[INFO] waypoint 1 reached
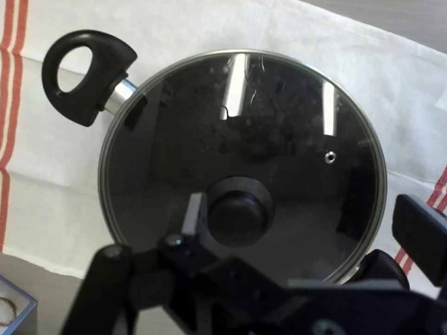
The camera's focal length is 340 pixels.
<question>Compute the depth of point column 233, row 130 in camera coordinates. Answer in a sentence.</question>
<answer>It's about 26.3cm away.</answer>
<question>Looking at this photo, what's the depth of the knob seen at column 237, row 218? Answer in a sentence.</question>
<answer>Its depth is about 24.7cm.</answer>
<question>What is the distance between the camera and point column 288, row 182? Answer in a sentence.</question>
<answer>I'd estimate 26.5cm.</answer>
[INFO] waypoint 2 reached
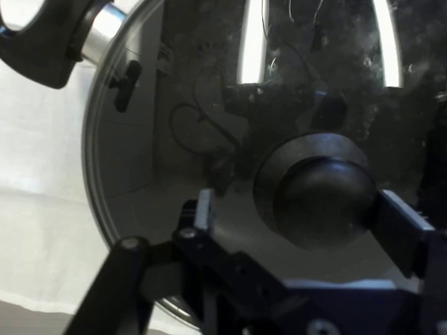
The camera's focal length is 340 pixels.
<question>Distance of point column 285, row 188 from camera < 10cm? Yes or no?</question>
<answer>No</answer>
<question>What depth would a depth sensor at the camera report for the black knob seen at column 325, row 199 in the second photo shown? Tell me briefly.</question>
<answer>Looks like 14.4cm.</answer>
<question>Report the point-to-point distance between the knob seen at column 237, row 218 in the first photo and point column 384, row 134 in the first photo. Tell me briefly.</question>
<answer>22.5cm or so.</answer>
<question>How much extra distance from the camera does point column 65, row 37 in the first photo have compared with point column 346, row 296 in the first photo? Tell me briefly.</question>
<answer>18.7cm behind.</answer>
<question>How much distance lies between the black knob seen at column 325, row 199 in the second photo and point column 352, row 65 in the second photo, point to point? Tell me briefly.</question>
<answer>About 6.6cm.</answer>
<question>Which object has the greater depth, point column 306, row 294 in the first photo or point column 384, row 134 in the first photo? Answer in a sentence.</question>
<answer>That's point column 384, row 134 in the first photo.</answer>
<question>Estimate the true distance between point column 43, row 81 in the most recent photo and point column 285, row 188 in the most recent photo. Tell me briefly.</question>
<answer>Somewhere around 14.5cm.</answer>
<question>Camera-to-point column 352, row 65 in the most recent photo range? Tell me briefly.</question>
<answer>16.0cm from the camera.</answer>
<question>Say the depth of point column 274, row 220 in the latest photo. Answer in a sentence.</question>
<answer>That's 15.3cm.</answer>
